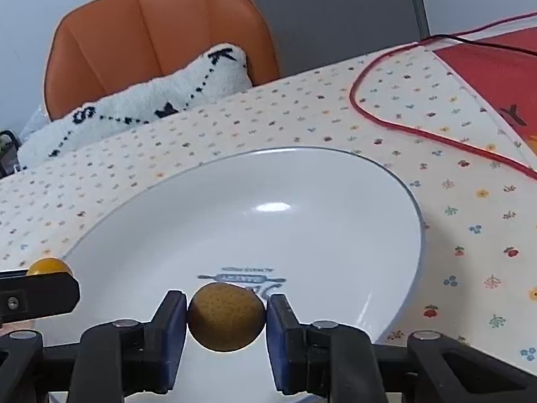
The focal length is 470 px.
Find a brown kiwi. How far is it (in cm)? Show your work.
Pixel: (224, 313)
Edges: (217, 351), (234, 285)
Span in pixels = sqrt((234 - 217)**2 + (351 - 285)**2) = 68 px
Physical span ~ 2.0 cm
Depth = focal length * physical span / span in pixels = 470 * 2.0 / 68 = 13.8 cm
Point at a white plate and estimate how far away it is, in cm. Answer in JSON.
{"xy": [323, 227], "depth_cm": 26.4}
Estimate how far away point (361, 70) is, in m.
0.48
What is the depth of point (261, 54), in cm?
86.6
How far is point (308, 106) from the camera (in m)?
0.45
